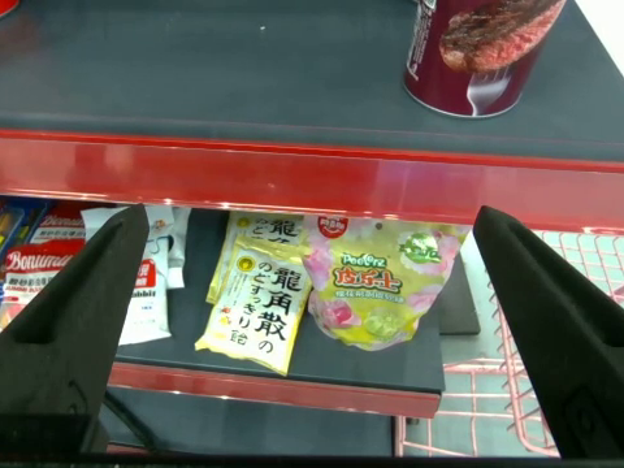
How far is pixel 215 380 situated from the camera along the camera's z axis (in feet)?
1.931

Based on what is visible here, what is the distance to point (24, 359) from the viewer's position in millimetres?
69

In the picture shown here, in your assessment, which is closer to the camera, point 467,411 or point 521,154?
point 521,154

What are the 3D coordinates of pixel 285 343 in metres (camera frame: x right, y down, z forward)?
(-0.038, 0.151, 0.587)

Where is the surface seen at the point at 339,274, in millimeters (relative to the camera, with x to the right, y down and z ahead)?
(32, 49, 521)

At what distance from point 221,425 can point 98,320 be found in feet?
3.035

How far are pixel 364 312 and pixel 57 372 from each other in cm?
49.5

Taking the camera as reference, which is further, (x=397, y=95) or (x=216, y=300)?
(x=216, y=300)

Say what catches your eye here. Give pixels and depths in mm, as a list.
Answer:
- maroon can [480,52]: 215 mm

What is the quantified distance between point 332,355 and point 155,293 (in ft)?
0.877

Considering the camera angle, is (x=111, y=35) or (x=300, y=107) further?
(x=111, y=35)

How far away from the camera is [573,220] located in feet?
0.829

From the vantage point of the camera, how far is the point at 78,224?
686mm

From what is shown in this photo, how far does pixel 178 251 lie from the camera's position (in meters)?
0.657

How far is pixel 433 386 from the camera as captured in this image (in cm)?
58.1

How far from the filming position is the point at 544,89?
25.9 centimetres

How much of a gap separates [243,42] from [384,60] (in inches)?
3.82

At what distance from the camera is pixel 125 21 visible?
1.035 feet
